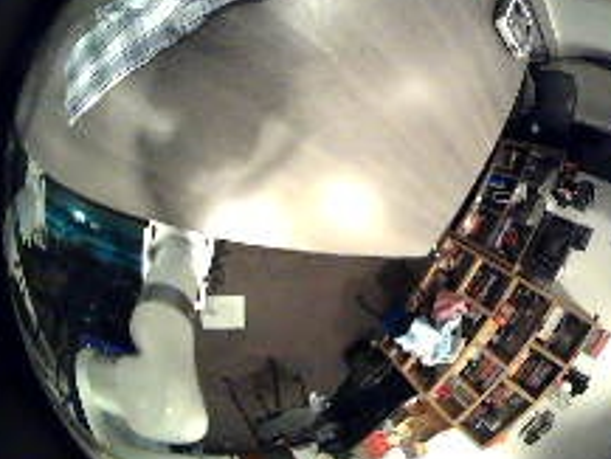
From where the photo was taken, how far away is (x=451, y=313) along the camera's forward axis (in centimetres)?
112.9

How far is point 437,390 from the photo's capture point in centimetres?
147.9

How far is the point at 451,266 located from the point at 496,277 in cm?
47.6

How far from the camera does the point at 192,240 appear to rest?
40.1cm

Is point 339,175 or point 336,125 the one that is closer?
point 336,125

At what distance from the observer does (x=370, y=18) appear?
22.7 centimetres

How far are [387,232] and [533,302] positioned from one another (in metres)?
1.840

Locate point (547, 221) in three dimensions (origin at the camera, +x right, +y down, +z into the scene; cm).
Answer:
(195.1, -2.0, 97.7)

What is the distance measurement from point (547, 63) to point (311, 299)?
93.46 inches

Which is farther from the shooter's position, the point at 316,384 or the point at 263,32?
the point at 316,384

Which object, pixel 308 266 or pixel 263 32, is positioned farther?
pixel 308 266

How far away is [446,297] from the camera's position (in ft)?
3.900

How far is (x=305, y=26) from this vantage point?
0.224 meters

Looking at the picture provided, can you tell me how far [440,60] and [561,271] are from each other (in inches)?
79.90

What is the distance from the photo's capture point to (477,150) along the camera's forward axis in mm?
409

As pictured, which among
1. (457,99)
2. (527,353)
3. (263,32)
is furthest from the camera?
(527,353)

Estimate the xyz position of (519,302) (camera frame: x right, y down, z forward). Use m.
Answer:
(1.752, 0.718, 1.147)

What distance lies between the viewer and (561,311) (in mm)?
719

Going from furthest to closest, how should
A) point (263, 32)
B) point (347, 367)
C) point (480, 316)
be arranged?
point (347, 367), point (480, 316), point (263, 32)

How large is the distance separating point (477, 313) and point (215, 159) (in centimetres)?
204.3

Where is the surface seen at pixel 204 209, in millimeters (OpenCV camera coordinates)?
(-149, -26, 310)

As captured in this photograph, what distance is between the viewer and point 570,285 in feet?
2.662

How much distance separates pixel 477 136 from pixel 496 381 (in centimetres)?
193.2
